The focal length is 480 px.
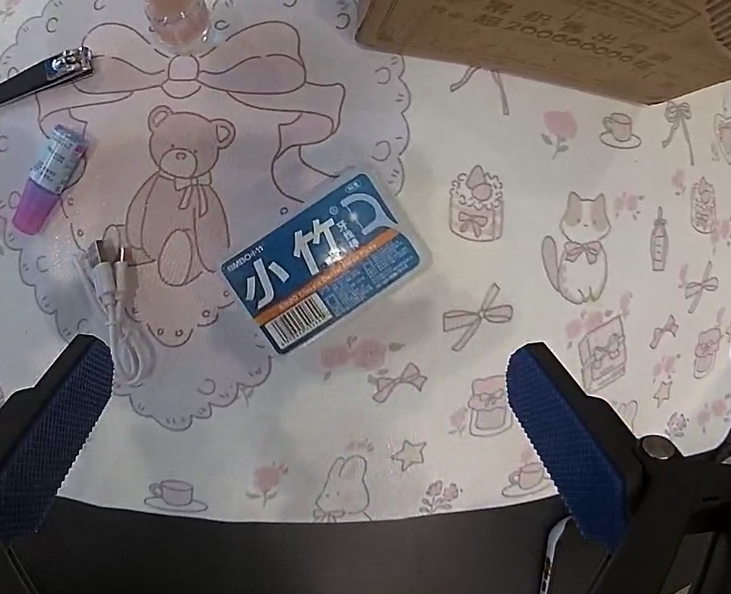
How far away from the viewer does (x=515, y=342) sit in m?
0.26

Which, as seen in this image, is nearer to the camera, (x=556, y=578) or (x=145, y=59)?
(x=145, y=59)

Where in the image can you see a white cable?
(117,313)

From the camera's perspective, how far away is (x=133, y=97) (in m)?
0.20

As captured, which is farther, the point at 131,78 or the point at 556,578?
the point at 556,578

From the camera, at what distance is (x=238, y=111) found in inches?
8.31

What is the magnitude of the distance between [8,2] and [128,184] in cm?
14.6

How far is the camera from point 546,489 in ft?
0.89

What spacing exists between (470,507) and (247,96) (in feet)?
0.86

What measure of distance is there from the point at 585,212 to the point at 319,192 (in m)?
0.15

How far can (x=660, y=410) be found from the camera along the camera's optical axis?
28.0cm

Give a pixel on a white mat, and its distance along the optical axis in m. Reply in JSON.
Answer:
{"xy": [462, 220], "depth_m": 0.240}

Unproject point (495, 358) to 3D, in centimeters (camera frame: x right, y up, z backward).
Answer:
(7.1, -3.5, -25.4)

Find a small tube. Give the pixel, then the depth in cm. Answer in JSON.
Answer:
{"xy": [49, 179], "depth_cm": 18.7}

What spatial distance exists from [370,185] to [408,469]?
155 mm

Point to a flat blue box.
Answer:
[326, 259]

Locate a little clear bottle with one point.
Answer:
[175,8]

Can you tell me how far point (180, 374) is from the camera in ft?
0.74

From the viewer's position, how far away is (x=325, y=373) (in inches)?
9.47

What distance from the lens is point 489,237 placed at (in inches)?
9.58

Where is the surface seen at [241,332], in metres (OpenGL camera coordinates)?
(-0.060, -0.019, -0.228)
